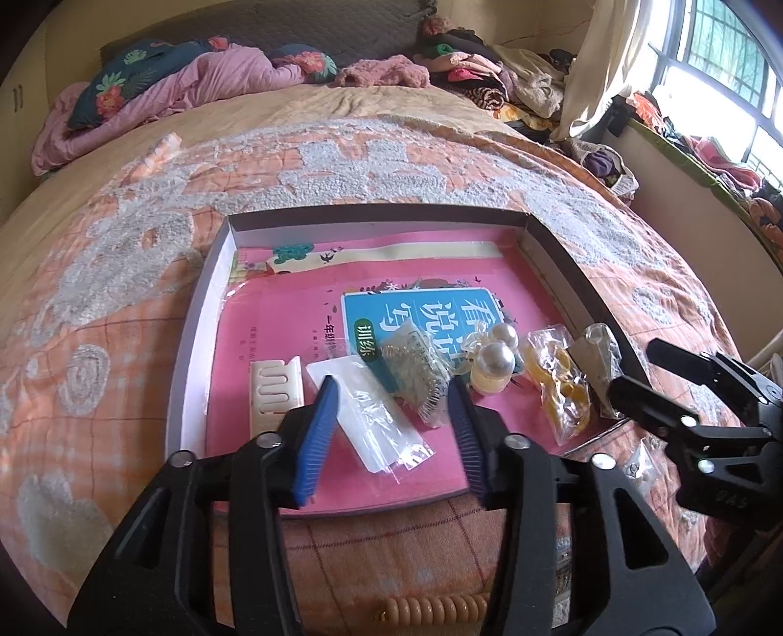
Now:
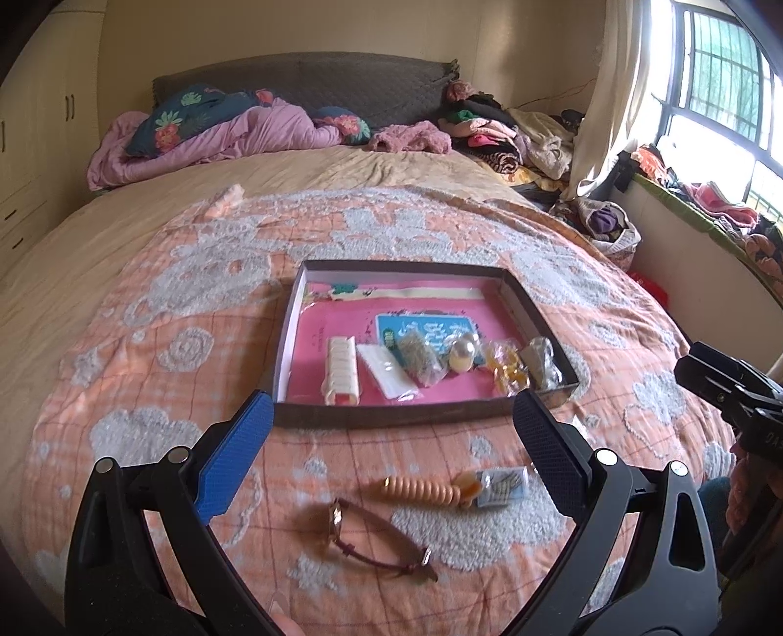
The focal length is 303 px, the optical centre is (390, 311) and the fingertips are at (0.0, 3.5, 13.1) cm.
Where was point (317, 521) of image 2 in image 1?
out of view
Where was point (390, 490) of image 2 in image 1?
[391, 619]
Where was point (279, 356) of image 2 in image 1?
[178, 388]
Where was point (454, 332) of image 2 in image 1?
[471, 317]
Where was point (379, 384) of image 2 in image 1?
[352, 441]
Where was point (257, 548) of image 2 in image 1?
out of view
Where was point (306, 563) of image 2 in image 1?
out of view
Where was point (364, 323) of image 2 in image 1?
[323, 312]
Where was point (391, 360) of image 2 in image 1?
[371, 387]
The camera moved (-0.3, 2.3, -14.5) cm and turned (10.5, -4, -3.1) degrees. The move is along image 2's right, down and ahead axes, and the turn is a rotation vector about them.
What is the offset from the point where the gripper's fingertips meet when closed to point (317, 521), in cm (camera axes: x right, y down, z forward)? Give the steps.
Same point in image 1: out of view, so can't triangulate
Depth ~ 18.4 cm
Right of the camera ~ -5.6 cm
Down from the camera ~ 16.0 cm
From the fingertips = (right, down, depth) - fingertips = (-5.6, 16.0, 18.4) - (0.0, 3.5, 13.1) = (-5.6, 12.5, 5.3) cm
Between the fingers? no
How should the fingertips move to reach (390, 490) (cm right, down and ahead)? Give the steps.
Same point in image 1: (391, 619)
Lens distortion: too large to triangulate
Depth ~ 20.1 cm
Right of the camera ~ 0.0 cm
Down from the camera ~ 13.7 cm
From the fingertips = (right, down, depth) - fingertips = (0.0, 13.7, 20.1) - (0.0, 3.5, 13.1) = (0.0, 10.2, 7.0) cm
Between the fingers? no
